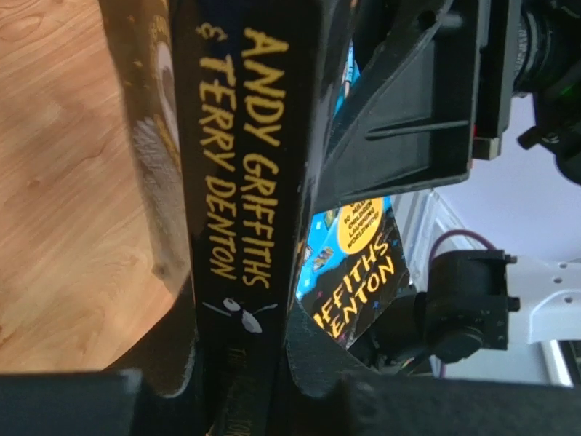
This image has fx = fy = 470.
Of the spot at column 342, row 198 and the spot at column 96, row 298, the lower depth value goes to the spot at column 342, row 198.
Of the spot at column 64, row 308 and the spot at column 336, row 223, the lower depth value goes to the spot at column 336, row 223.
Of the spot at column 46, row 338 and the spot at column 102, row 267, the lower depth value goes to the spot at column 46, row 338.
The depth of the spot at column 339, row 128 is 166 mm.
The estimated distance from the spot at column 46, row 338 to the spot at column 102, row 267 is 64 mm.
